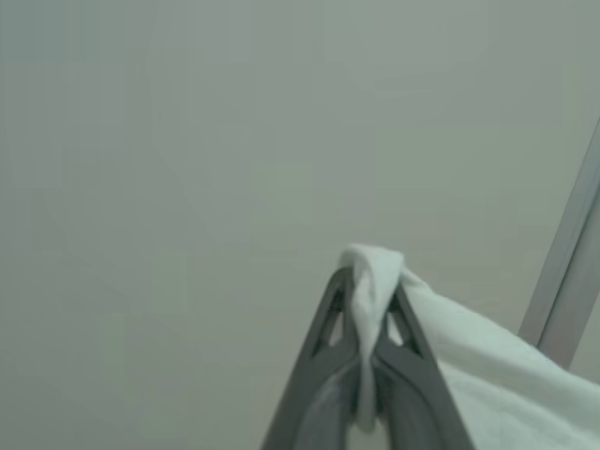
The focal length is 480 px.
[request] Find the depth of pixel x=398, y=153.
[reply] 438mm
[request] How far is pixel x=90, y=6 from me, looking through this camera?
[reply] 408mm
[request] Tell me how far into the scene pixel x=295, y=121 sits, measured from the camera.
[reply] 429mm
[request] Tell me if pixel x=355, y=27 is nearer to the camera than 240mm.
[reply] no
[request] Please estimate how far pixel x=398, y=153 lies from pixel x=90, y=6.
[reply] 277mm
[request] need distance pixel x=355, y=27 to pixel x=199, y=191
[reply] 196mm
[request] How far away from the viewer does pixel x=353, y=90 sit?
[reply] 429mm
